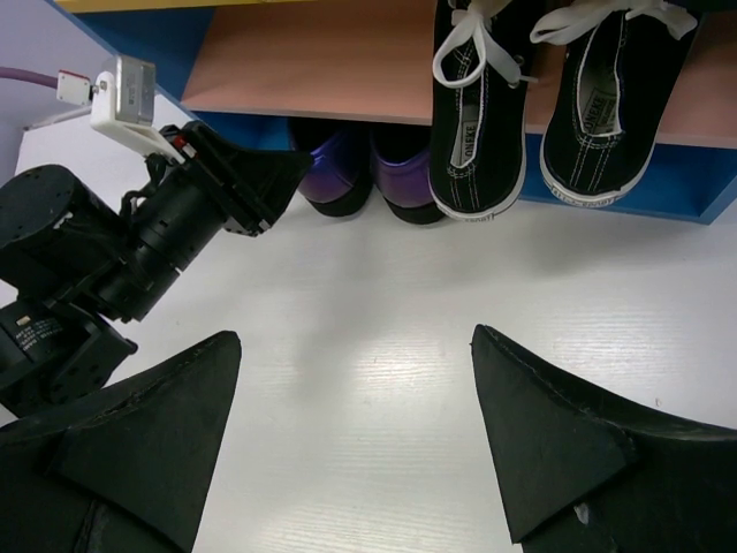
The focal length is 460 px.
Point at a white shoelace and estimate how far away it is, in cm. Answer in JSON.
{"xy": [567, 23], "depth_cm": 24.1}
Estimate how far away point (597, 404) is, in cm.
8.2
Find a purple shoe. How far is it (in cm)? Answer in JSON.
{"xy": [336, 184], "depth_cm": 45.4}
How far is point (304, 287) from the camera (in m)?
0.520
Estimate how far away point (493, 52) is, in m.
0.262
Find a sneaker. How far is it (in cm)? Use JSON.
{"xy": [485, 51], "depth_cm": 25.6}
